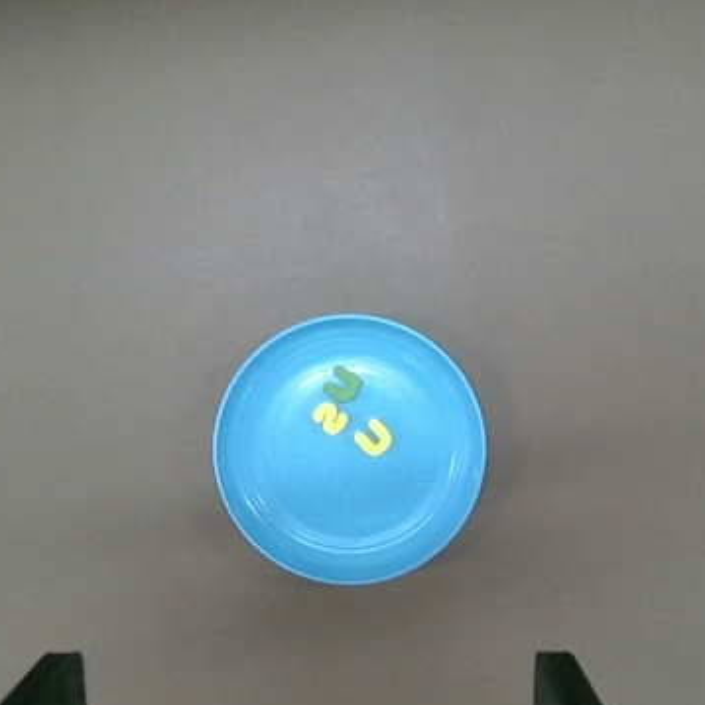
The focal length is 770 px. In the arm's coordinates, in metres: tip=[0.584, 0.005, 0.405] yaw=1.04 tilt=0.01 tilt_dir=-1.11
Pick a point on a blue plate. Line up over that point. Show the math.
Blue plate: at (347, 426)
Where the gripper would land: (350, 412)
Error right in the image ≈ -0.002 m
Error up in the image ≈ -0.010 m
Image right, in the arm's axes = (cos(yaw), sin(yaw)) = (cos(1.04), sin(1.04)) = (0.506, 0.862)
Image up, in the arm's axes = (-sin(yaw), cos(yaw)) = (-0.862, 0.506)
Move = error right × image right + error up × image up = -0.002 × (0.506, 0.862) + (-0.010) × (-0.862, 0.506) = (0.008, -0.007) m
New position = tip + move = (0.584, 0.005) + (0.008, -0.007) = (0.592, -0.002) m
Length of the move = √(0.008² + (-0.007)²) = 0.011 m
Lined up before moving (within 0.02 m)? 0.011 < 0.02, so yes
